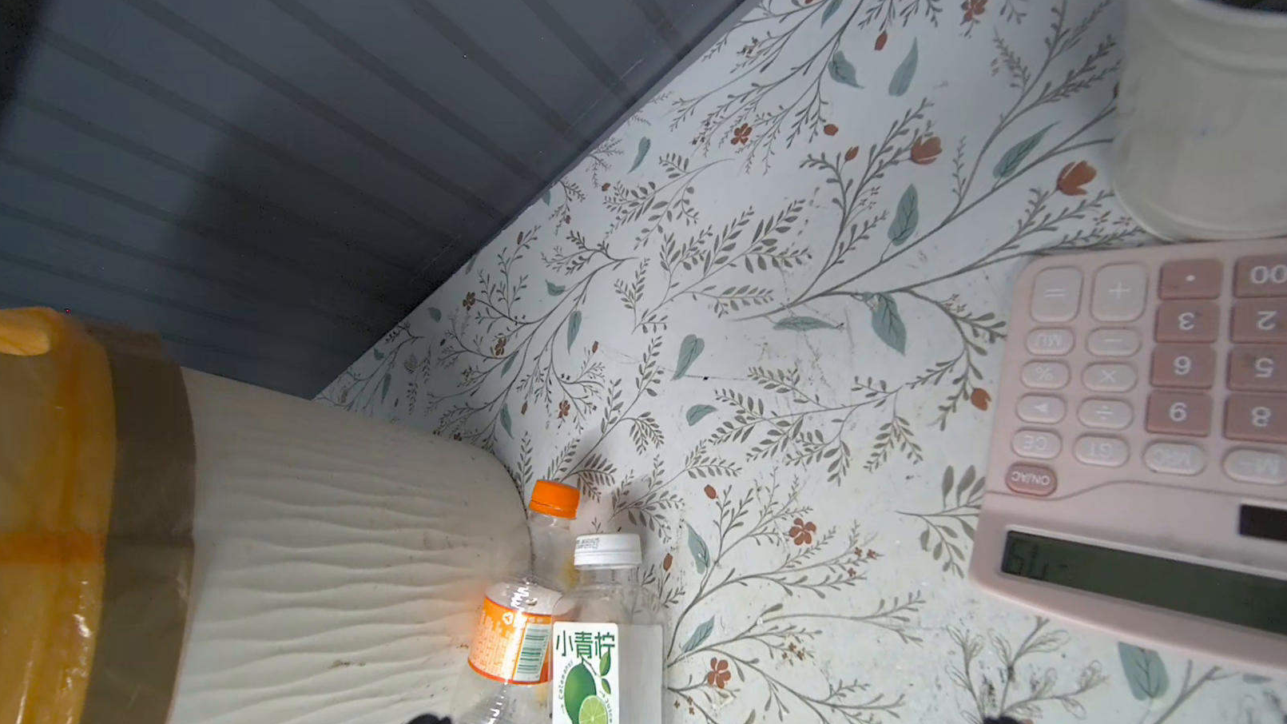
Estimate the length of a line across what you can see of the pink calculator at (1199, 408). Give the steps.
Actual span: about 14.4 cm
Edges: (1192, 244), (1210, 658)
Span in pixels = sqrt((1210 - 1192)^2 + (658 - 244)^2) = 414 px
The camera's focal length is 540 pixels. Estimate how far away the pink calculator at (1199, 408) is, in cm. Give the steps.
Distance from the camera = focal length * actual span / span in pixels = 540 * 14.4 / 414 = 18.8 cm
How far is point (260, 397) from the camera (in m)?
0.309
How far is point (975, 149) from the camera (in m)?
0.274
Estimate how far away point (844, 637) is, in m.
0.270
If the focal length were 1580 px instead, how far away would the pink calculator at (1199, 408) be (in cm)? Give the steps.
Distance from the camera = focal length * actual span / span in pixels = 1580 * 14.4 / 414 = 55.0 cm
